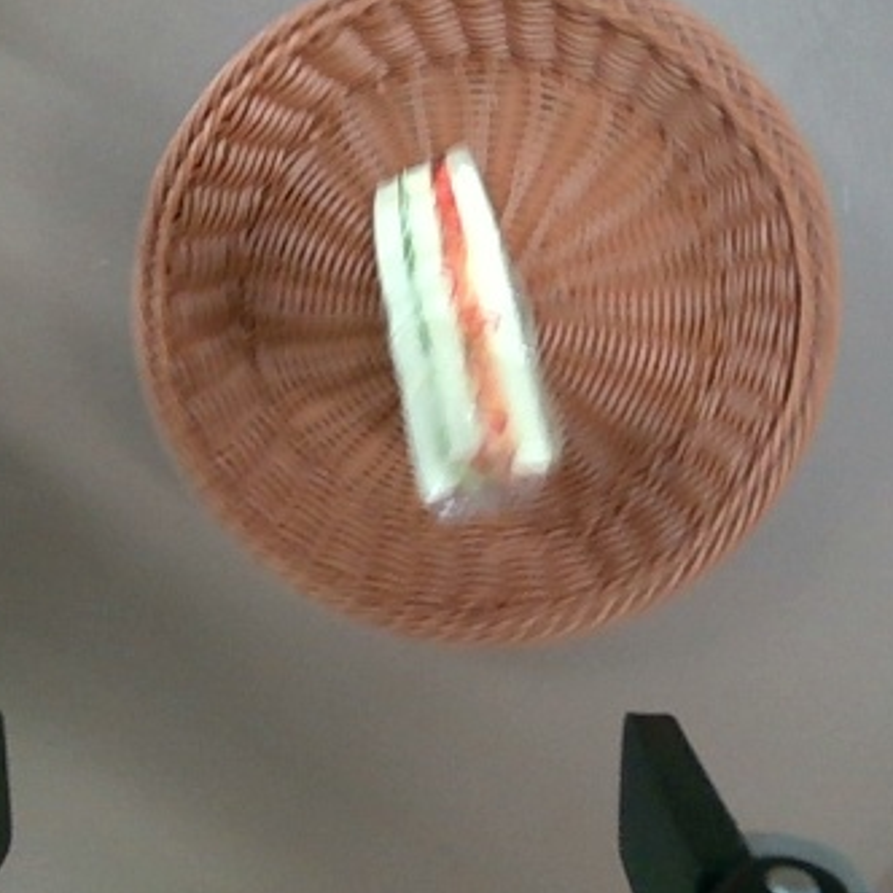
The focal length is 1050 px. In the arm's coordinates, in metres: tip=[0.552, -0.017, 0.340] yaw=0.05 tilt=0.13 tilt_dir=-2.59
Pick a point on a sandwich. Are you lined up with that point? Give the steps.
Sandwich: at (466, 340)
Where the gripper would land: (435, 394)
Gap right in the picture ≈ 0.011 m
Gap up in the picture ≈ 0.017 m
Picture right, in the arm's axes = (cos(yaw), sin(yaw)) = (cos(0.05), sin(0.05)) = (0.999, 0.050)
Picture up, in the arm's axes = (-sin(yaw), cos(yaw)) = (-0.050, 0.999)
Move = gap right × picture right + gap up × picture up = 0.011 × (0.999, 0.050) + 0.017 × (-0.050, 0.999) = (0.010, 0.018) m
New position = tip + move = (0.552, -0.017) + (0.010, 0.018) = (0.562, 0.001) m
Distance to move = √(0.010² + 0.018²) = 0.021 m
Lined up (within 0.02 m)? 0.021 ≥ 0.02, so no
